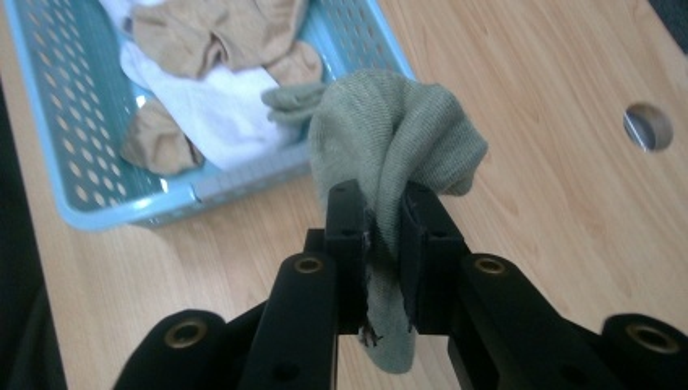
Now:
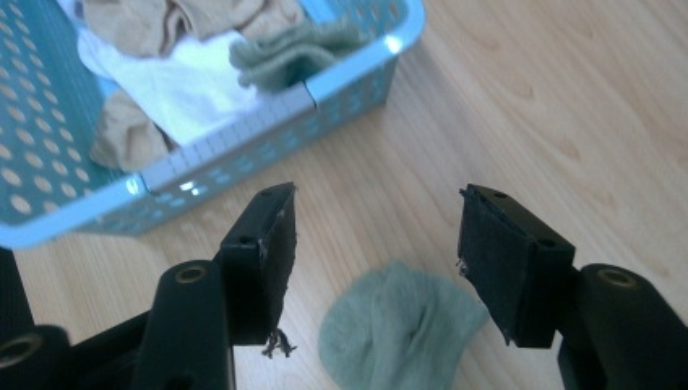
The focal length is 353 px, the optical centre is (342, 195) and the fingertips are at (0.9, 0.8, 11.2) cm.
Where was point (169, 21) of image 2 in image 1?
[209, 52]
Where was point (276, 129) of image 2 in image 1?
[300, 165]
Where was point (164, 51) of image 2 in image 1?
[201, 75]
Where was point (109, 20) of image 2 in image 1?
[155, 40]
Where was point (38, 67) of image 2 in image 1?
[85, 69]
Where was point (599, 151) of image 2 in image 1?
[532, 211]
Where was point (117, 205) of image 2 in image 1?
[169, 207]
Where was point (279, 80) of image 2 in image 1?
[304, 123]
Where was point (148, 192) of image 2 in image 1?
[196, 199]
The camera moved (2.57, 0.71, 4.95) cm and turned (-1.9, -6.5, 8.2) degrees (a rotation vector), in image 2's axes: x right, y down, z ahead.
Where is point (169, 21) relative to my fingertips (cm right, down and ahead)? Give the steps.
Same point in image 1: (209, 52)
Lens distortion: small
Without the rotation = (209, 52) rotated by (1.9, 6.5, -8.2) degrees = (232, 61)
Disparity in x = 232 − 169 = 63 px
Pixels from centre = 232 − 342 = -110 px
Depth = (focal length × move right − pixels from centre × move ahead) / disparity = (353 × 2.57 − (-110) × 4.95) / 63 = (907.21 − (-544.5)) / 63 = 1451.71 / 63 = 23.0 cm
Right of the camera = (x − centre x) × depth / focal length = (169 − 342) × 23.0 / 353 = -11.3 cm
Down from the camera = (y − centre y) × depth / focal length = (21 − 195) × 23.0 / 353 = -11.3 cm
Offset = (right, down, depth) − fingertips = (-11.3, -11.3, 23.0) − (0.9, 0.8, 11.2) = (-12.2, -12.1, 11.8) cm
Between the fingers? no
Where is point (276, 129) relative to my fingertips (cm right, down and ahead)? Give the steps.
Same point in image 1: (300, 165)
Lens distortion: small
Without the rotation = (300, 165) rotated by (1.9, 6.5, -8.2) degrees = (335, 157)
Disparity in x = 335 − 276 = 59 px
Pixels from centre = 335 − 342 = -7 px
Depth = (focal length × move right − pixels from centre × move ahead) / disparity = (353 × 2.57 − (-7) × 4.95) / 59 = (907.21 − (-34.65)) / 59 = 941.86 / 59 = 16.0 cm
Right of the camera = (x − centre x) × depth / focal length = (276 − 342) × 16.0 / 353 = -3.0 cm
Down from the camera = (y − centre y) × depth / focal length = (129 − 195) × 16.0 / 353 = -3.0 cm
Offset = (right, down, depth) − fingertips = (-3.0, -3.0, 16.0) − (0.9, 0.8, 11.2) = (-3.9, -3.8, 4.8) cm
Between the fingers? no
